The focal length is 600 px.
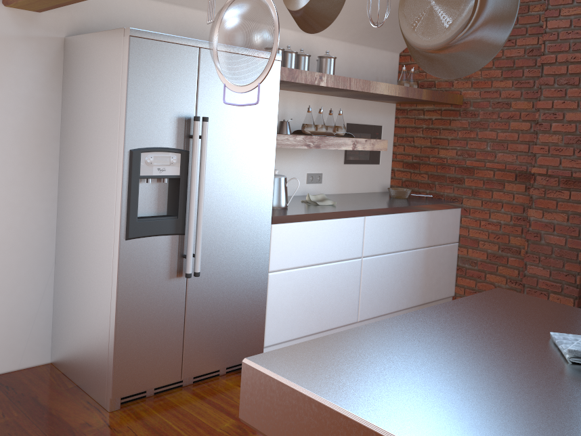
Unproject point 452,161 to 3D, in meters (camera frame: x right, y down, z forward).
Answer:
(1.30, -0.45, 4.73)

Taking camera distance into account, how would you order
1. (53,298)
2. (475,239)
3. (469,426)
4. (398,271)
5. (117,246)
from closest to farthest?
(469,426), (117,246), (53,298), (398,271), (475,239)

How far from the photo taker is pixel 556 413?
106 centimetres

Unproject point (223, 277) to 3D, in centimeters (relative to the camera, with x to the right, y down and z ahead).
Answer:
(-35, 31, 319)

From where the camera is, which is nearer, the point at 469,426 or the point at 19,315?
the point at 469,426

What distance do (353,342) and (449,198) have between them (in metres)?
3.64

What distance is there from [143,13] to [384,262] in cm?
224

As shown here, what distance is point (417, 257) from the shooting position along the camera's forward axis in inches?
173

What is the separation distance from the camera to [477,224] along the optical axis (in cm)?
461

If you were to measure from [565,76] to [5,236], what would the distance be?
3.56 metres

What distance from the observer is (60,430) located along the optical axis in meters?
2.71

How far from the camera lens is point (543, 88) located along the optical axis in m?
4.02

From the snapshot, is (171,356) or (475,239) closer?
(171,356)

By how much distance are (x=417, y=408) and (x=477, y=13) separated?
0.68 metres

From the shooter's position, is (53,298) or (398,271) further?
(398,271)

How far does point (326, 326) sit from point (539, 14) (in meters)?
2.67

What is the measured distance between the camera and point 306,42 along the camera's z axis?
4286 mm

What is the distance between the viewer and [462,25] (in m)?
1.00

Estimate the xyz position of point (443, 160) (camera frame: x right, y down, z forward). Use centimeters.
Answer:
(124, -47, 479)

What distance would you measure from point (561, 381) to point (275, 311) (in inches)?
93.7

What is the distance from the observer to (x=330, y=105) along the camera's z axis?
4555 mm

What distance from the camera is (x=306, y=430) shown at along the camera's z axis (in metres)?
1.10

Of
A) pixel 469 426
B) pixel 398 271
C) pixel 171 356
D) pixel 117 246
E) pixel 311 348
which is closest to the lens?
pixel 469 426
